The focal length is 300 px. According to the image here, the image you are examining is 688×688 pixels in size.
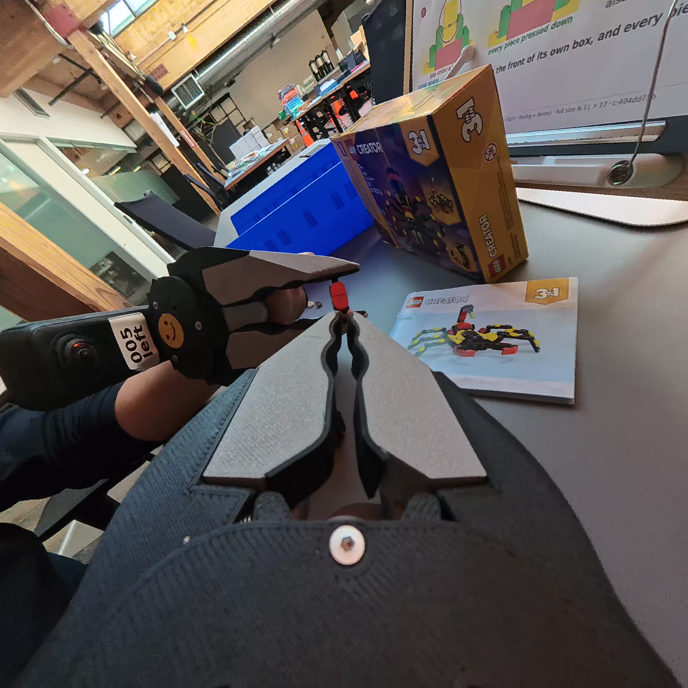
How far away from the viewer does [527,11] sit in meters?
0.195

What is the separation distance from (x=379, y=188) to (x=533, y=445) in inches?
10.32

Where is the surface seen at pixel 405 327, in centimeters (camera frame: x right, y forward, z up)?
(5.6, 26.7, 1.5)

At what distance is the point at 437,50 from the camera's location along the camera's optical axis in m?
0.273

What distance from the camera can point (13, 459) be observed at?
31.3cm

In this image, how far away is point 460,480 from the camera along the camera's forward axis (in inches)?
2.54

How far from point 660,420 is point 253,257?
0.727ft

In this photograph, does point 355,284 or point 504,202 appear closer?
point 504,202

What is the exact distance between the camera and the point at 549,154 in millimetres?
202

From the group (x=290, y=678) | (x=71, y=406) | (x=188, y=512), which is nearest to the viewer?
(x=290, y=678)

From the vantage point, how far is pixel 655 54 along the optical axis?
0.147 m

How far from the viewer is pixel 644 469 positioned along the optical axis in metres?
0.133

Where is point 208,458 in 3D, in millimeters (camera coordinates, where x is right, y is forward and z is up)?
(-31, 68, -26)

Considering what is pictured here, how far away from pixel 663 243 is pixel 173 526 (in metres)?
0.303

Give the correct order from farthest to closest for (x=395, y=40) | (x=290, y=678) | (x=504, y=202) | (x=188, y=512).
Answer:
(x=395, y=40)
(x=504, y=202)
(x=188, y=512)
(x=290, y=678)

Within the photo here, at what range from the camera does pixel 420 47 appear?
291mm

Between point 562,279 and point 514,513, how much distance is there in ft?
0.719

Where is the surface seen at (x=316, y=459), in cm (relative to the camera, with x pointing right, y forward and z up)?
(-0.6, 7.1, -2.7)

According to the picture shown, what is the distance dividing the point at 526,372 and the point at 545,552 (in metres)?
0.155

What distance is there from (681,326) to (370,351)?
0.607 ft

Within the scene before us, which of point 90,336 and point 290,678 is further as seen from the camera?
point 90,336

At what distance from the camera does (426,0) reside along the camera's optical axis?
268 millimetres

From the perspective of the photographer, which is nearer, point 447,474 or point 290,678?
point 290,678
